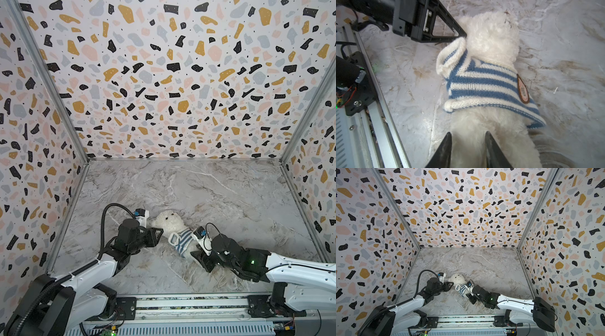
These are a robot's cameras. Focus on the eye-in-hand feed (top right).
For alignment with the metal rail near (379, 94), would you move the gripper left or right? left
Is the shirt near (478, 81) found on the right side of the jaws from the camera's view? yes
Does the TCP fall short of the metal rail near (379, 94) after 270 millimeters along its heading? no
